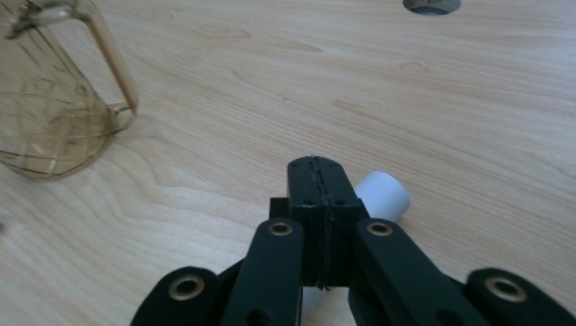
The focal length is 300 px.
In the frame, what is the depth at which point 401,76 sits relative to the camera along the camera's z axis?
0.705 feet

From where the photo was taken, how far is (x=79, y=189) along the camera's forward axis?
0.614 feet

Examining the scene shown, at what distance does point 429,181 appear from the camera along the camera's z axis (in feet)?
0.531

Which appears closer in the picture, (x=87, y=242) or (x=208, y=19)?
(x=87, y=242)

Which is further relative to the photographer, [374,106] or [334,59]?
[334,59]

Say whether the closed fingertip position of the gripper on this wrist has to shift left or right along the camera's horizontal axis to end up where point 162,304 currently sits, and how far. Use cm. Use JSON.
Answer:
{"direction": "left", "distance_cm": 3.1}

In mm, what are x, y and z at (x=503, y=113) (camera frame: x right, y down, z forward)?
(136, -31, 184)

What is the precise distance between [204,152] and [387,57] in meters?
0.157

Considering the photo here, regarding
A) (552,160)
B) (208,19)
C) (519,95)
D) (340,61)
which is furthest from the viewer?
(208,19)

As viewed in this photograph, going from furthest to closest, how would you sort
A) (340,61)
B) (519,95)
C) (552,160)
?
(340,61) → (519,95) → (552,160)

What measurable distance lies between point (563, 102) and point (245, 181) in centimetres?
20.4

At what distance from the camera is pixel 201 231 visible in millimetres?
160

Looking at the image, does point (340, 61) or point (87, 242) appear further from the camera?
point (340, 61)

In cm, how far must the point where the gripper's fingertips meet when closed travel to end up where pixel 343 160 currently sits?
6.9

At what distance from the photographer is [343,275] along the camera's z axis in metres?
0.078

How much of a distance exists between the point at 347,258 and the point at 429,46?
216 millimetres

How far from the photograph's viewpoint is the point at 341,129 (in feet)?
0.628

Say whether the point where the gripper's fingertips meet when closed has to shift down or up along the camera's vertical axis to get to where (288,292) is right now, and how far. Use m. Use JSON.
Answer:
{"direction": "down", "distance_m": 0.016}

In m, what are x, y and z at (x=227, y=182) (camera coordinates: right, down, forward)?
(-0.036, 0.012, 0.177)

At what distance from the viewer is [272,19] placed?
0.283 m

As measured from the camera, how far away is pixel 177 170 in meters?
0.187

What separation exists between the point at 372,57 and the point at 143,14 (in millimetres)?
255

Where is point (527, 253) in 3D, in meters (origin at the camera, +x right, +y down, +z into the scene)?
(0.110, 0.042, 0.134)

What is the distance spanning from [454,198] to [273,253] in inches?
5.07

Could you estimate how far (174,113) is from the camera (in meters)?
0.220

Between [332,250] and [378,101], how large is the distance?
0.493ft

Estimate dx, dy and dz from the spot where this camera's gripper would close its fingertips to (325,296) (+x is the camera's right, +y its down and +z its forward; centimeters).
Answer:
(0.7, 5.1, 1.3)
